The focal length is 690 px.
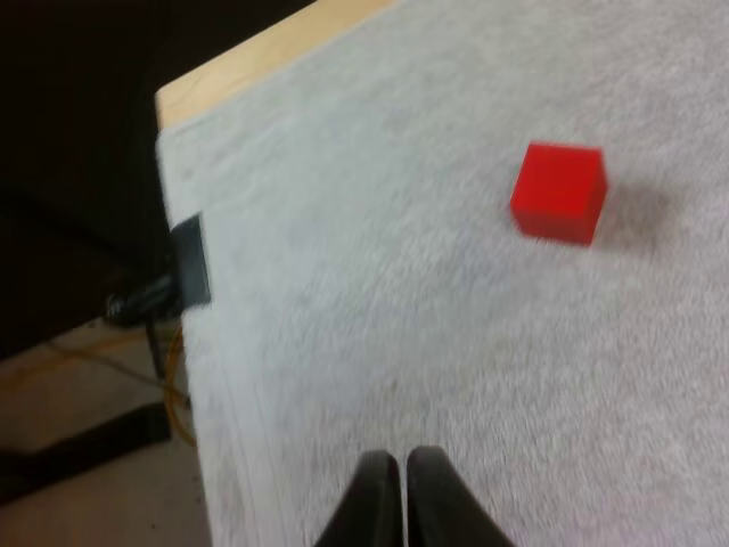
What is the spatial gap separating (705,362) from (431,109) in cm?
23.1

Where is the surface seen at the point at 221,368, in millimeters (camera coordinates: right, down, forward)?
(-103, 54, 455)

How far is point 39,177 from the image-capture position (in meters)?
1.033

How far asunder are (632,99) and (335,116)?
7.78 inches

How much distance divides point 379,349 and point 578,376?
0.115m

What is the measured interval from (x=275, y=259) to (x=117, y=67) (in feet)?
1.652

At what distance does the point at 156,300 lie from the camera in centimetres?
50.1

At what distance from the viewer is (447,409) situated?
38.4 cm

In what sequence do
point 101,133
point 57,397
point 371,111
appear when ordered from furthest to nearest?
point 57,397, point 101,133, point 371,111

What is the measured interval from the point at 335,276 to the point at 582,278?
0.153 meters

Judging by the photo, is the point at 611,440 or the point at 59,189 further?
the point at 59,189

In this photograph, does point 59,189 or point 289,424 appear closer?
point 289,424

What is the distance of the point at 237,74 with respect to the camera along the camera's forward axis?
0.546 meters

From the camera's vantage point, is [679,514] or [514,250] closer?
[679,514]

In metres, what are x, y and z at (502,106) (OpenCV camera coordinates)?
(0.078, -0.113, 0.438)

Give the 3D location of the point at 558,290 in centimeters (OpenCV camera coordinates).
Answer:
(9.9, 0.2, 38.2)

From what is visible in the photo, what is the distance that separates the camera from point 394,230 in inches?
17.25

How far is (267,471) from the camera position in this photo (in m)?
0.417

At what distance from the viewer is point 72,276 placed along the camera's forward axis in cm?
135.0

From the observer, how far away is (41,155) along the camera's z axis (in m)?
0.987

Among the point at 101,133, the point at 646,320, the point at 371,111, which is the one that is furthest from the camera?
the point at 101,133

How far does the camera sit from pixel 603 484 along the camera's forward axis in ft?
1.116

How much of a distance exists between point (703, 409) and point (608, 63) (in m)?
0.211
